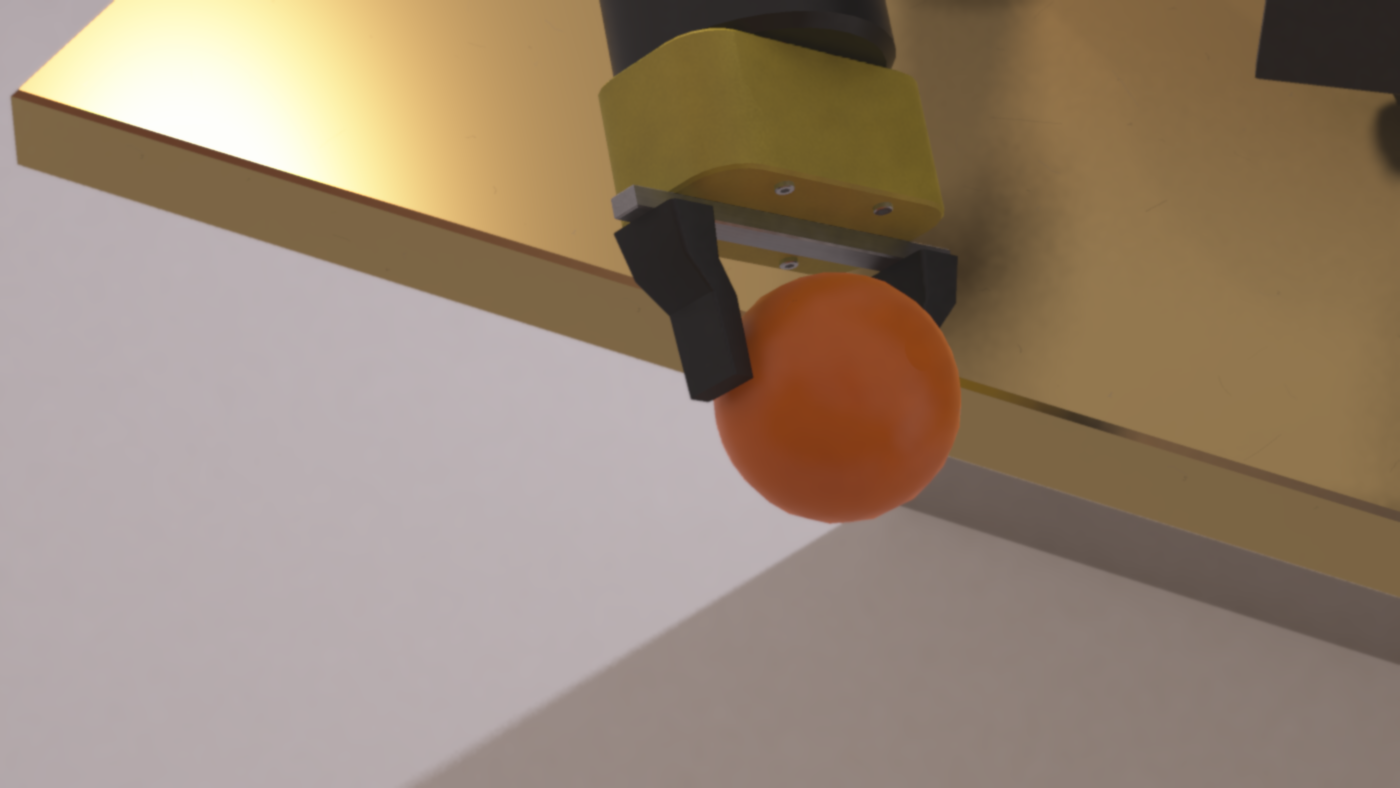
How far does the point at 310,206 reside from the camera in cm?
113.0

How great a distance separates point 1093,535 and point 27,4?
3.110 feet

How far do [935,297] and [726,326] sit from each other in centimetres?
7.7

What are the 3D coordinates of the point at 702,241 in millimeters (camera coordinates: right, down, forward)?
(1, -36, 880)

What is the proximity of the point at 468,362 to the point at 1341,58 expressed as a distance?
4.743 feet

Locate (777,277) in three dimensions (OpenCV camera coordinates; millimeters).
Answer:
(23, -34, 1095)

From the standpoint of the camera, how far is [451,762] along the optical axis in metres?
2.15

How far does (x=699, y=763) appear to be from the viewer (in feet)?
7.08

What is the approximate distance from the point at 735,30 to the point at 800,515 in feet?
0.39

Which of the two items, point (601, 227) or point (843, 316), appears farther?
point (601, 227)

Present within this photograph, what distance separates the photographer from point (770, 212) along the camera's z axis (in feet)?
2.99

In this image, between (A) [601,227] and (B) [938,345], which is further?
(A) [601,227]

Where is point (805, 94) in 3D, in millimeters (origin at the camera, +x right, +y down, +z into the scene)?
(26, -73, 907)

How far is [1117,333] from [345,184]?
23.6 centimetres

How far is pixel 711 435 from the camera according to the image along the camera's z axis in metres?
2.39

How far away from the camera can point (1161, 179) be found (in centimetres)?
114.0

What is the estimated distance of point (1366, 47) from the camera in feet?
3.38

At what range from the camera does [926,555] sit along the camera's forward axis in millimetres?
2306

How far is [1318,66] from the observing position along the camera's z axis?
40.79 inches

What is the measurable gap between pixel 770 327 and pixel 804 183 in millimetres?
40
